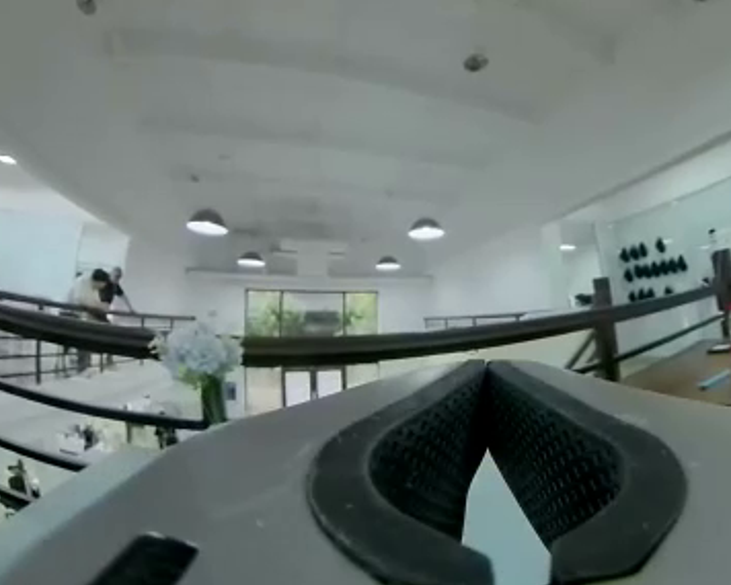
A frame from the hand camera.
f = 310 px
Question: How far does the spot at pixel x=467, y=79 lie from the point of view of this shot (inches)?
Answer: 106.9

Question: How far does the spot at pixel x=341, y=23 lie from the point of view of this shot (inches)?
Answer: 88.7

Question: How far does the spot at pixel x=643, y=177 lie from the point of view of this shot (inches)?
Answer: 74.3

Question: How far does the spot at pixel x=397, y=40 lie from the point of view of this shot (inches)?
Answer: 92.9

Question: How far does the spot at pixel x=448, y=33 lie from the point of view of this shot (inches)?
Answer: 85.8

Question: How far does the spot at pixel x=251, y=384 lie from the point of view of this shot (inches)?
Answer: 301.8

